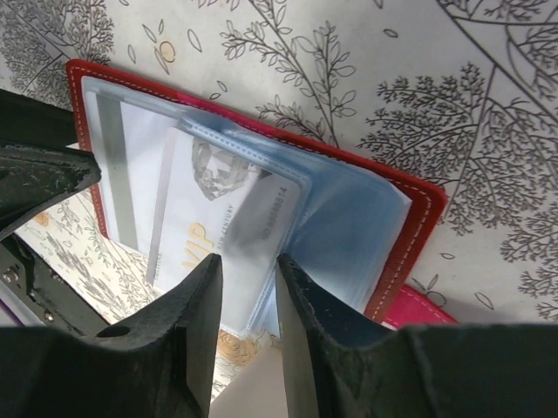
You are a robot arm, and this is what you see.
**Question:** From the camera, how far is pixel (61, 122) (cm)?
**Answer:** 16.9 cm

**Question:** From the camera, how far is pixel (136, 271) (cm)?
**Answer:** 23.1 cm

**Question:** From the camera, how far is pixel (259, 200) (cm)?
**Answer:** 13.9 cm

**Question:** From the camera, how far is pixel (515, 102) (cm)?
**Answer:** 9.6 cm

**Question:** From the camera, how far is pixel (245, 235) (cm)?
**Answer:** 15.0 cm

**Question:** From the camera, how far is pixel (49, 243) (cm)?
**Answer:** 27.9 cm

